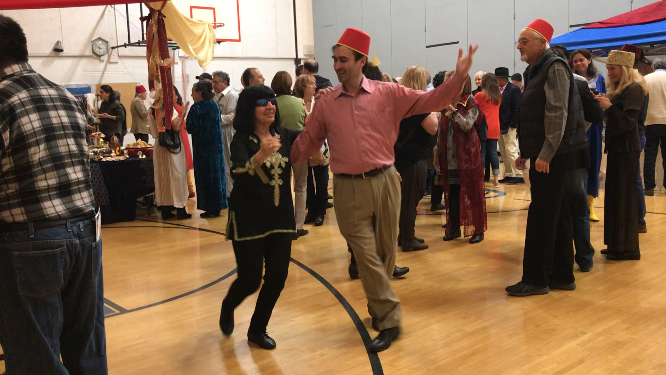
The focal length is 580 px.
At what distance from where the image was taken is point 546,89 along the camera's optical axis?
11.8ft

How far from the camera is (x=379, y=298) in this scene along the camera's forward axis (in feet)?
10.2

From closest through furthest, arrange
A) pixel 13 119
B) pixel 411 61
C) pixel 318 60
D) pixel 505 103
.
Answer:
1. pixel 13 119
2. pixel 505 103
3. pixel 411 61
4. pixel 318 60

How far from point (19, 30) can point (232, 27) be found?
1314cm

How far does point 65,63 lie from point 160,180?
22.0 ft

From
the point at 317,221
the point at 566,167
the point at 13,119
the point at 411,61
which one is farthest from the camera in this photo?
the point at 411,61

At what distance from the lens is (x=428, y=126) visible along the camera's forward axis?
423 cm

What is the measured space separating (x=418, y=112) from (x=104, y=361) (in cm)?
195

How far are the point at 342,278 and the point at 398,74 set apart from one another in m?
10.6

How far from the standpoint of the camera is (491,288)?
4.11 meters

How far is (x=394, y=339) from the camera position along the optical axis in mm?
3232

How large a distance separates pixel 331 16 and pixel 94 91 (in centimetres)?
661

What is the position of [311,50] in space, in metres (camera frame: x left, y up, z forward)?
(0.62, 3.89, 16.55)

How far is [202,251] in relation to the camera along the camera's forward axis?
544 cm

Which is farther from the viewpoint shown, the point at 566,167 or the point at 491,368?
the point at 566,167

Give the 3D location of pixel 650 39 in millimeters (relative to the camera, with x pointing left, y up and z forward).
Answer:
(-4243, 1977, 7781)

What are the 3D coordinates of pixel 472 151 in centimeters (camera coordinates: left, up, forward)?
(-125, 33, 523)

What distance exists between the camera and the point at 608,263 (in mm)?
4578

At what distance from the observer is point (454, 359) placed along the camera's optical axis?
297 centimetres

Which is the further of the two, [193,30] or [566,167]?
[193,30]

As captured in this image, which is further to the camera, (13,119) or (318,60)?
(318,60)

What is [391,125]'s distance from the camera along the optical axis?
10.4ft

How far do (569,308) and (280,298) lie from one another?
6.20 feet
